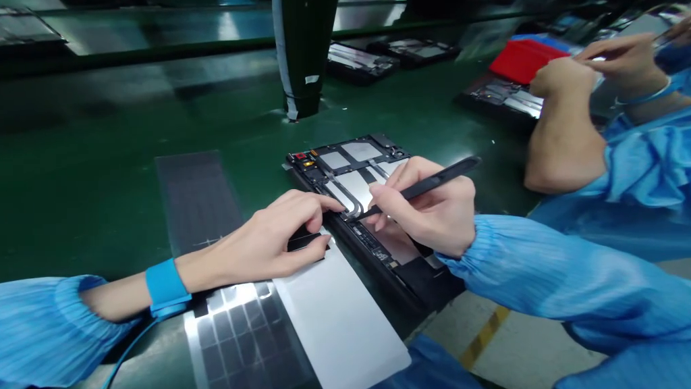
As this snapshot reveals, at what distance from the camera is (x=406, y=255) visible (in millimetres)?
197

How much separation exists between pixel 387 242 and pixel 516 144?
37.5cm

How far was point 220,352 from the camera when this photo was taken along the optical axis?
132 mm

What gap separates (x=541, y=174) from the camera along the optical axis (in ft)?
1.058

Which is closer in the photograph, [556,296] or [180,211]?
[556,296]

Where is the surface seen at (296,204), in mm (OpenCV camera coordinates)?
(-37, 10, 152)

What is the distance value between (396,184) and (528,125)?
0.435m

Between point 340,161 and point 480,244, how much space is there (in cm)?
17.6

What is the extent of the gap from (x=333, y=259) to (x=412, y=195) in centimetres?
10.5

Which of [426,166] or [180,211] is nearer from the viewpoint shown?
[426,166]

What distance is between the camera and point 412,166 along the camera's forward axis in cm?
16.0

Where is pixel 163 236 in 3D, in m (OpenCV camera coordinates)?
(-0.176, 0.054, 0.176)

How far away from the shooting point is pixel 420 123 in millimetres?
401

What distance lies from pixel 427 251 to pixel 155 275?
0.227 m

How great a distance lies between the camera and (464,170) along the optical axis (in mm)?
143

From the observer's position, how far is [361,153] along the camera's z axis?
282 mm

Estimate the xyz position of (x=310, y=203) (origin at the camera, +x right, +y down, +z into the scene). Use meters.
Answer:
(-0.027, 0.009, 0.155)

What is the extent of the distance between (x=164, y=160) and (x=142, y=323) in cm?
22.5

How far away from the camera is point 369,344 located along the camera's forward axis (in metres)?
0.155

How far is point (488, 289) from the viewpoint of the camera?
0.533ft
